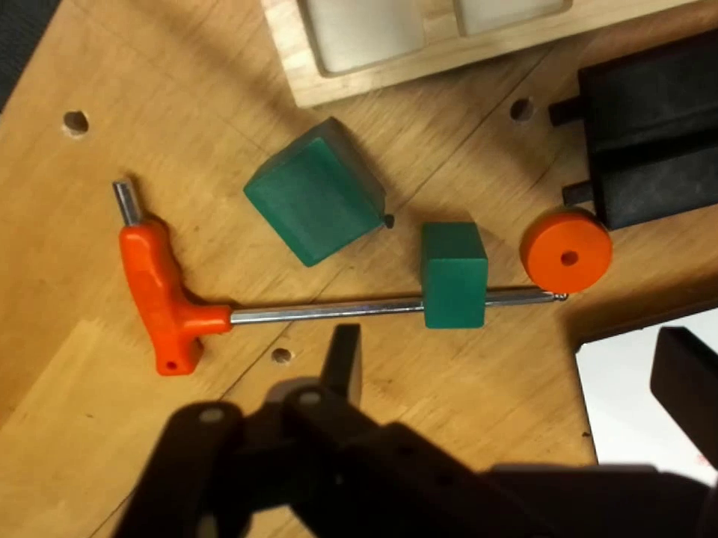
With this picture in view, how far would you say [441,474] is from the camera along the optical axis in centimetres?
8.5

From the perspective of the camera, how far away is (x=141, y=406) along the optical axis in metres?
0.30

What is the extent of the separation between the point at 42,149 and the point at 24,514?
0.24 meters

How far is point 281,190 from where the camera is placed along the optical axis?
201mm

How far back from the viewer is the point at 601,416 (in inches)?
9.97

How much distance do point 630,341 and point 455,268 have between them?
0.308 ft

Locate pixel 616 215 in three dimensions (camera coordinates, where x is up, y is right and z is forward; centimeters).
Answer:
(2.1, 10.3, 21.2)

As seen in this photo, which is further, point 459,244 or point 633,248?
point 633,248

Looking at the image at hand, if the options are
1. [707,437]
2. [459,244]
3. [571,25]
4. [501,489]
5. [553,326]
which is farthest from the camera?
[553,326]

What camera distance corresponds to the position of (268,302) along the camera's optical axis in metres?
0.26

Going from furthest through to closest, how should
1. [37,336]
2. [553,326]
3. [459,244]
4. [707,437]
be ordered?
1. [37,336]
2. [553,326]
3. [459,244]
4. [707,437]

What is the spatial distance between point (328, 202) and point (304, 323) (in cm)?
8.1

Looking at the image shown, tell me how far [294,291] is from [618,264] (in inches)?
5.79

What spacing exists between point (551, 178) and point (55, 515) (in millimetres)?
347

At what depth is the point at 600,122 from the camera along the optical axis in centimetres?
19.5

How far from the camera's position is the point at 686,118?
0.19 m

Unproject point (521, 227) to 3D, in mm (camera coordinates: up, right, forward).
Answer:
(18, 70, 231)

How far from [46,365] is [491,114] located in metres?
0.24

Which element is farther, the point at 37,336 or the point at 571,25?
the point at 37,336

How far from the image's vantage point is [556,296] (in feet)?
0.79

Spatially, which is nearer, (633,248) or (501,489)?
(501,489)

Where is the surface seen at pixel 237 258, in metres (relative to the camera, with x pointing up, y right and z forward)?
(0.005, -0.053, 0.249)

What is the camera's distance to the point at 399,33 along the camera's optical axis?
0.20m
